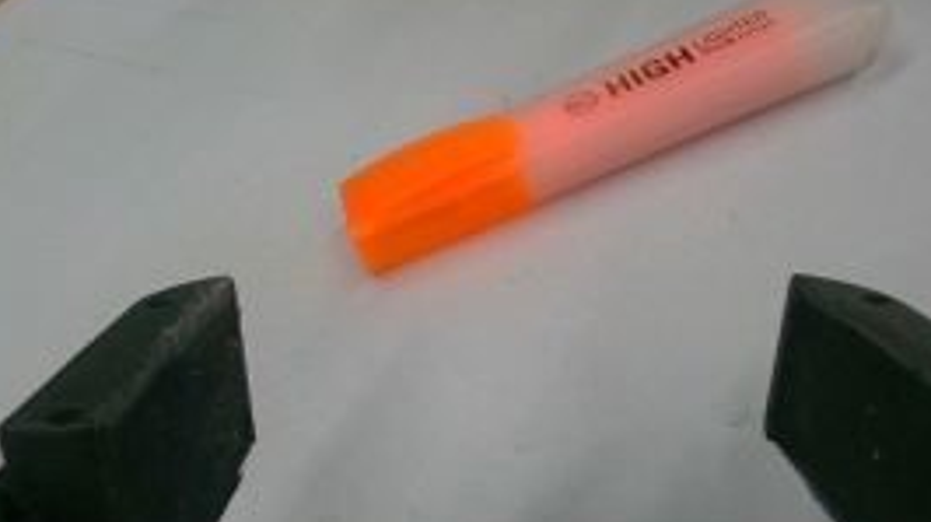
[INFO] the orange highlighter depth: 159 mm
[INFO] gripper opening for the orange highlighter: 23 mm
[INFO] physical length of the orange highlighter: 120 mm
